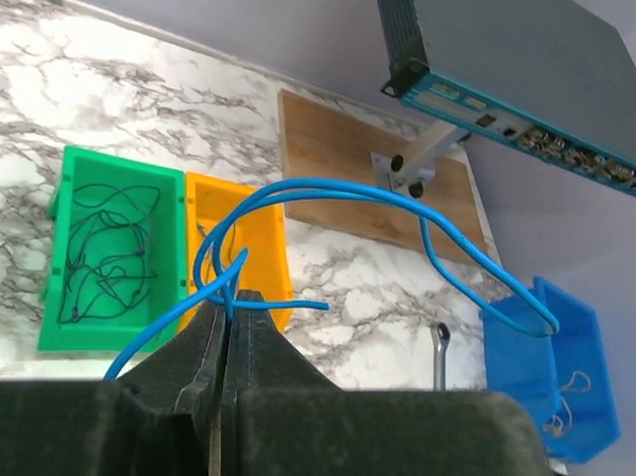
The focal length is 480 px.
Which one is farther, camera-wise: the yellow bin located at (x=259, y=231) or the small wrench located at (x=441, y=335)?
small wrench
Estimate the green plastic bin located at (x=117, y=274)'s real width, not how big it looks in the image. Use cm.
11.9
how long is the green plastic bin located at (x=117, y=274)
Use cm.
17.9
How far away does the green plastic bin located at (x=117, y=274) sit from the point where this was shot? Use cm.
50.0
